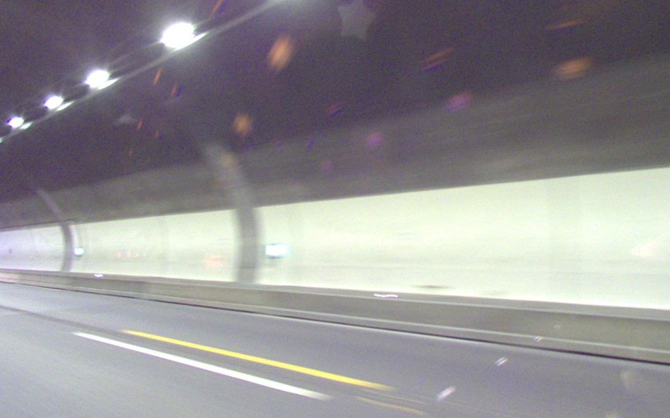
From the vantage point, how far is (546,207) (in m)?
12.4

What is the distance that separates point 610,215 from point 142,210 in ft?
71.0

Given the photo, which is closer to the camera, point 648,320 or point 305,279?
point 648,320

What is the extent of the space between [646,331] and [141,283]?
23.6m

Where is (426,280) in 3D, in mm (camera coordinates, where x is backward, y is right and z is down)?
(-14864, 2665, 2007)

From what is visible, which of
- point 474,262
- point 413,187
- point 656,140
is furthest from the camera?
point 413,187

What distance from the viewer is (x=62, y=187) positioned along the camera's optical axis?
30.4 m

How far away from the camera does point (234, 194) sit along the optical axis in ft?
68.2

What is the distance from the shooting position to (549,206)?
12.3 metres

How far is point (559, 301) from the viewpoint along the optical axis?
1200cm

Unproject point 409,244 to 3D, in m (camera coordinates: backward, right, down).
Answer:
(-15.42, 2.26, 1.03)

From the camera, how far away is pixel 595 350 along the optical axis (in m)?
6.44

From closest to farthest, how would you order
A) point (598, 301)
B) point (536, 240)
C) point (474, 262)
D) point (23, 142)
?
1. point (598, 301)
2. point (536, 240)
3. point (474, 262)
4. point (23, 142)

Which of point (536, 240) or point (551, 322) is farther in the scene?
point (536, 240)

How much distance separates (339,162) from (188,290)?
36.8 ft

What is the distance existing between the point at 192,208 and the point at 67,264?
651 inches

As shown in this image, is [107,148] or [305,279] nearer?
[305,279]

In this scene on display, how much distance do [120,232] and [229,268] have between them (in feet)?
32.9

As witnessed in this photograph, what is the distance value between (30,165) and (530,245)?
27876mm

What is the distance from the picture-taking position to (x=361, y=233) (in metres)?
16.7

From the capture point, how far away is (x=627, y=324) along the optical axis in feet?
35.4

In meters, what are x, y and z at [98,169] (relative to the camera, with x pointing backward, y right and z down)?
(-26.16, -11.32, -1.82)

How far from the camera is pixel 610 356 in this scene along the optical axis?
6311 millimetres
